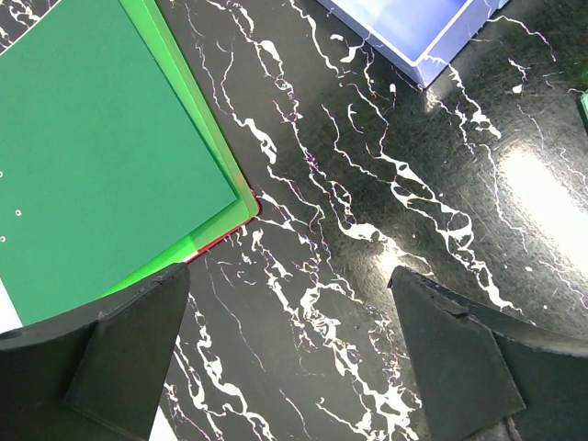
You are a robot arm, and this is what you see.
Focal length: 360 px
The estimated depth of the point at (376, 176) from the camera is 30.4 cm.
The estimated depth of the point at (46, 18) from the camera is 40.6 cm.
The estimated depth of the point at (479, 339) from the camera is 8.0 cm.
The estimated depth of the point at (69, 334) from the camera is 7.1 cm.
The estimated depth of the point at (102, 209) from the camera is 37.8 cm.
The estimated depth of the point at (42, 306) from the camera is 38.6 cm.
